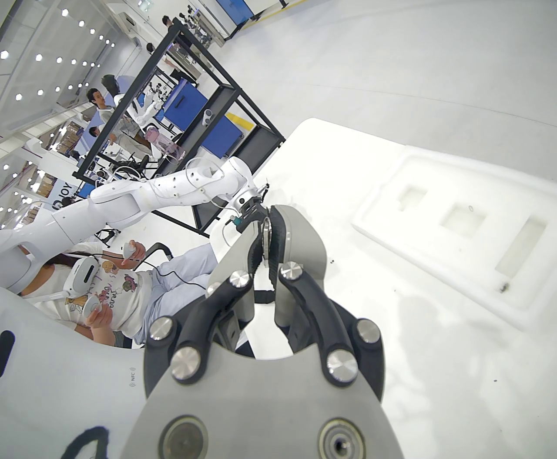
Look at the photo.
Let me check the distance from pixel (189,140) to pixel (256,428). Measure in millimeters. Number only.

1212

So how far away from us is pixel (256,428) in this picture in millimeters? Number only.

45

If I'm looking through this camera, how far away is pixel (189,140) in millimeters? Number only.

1075

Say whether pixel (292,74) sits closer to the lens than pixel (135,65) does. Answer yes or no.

yes

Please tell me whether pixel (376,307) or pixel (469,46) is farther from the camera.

pixel (469,46)

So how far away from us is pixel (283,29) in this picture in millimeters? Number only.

3027

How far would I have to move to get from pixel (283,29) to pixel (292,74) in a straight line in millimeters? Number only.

1587

